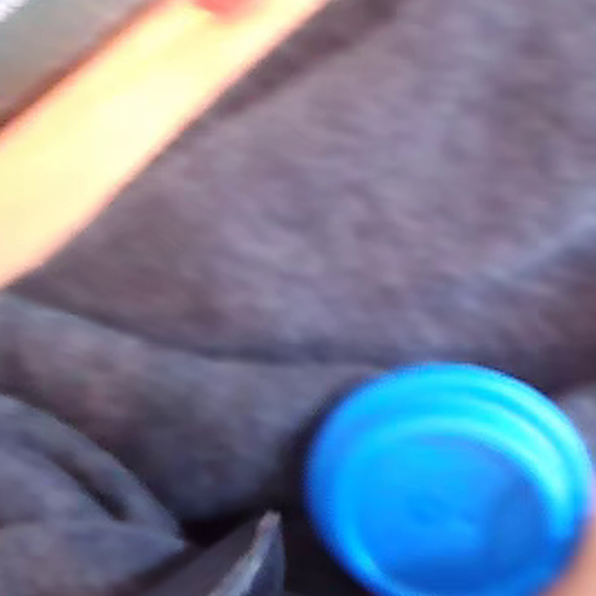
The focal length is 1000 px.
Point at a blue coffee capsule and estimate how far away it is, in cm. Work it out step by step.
Position in the image: (448, 473)
Endpoints: (358, 579), (541, 396)
Size in the image = √((541 - 358)² + (579 - 396)²) = 259 px
Physical size ≈ 3.0 cm
Depth = focal length × physical size / size in the image = 1000 × 3.0 / 259 = 11.6 cm
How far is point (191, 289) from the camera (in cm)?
12.1
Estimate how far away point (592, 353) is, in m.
0.129
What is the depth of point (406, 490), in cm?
11.4
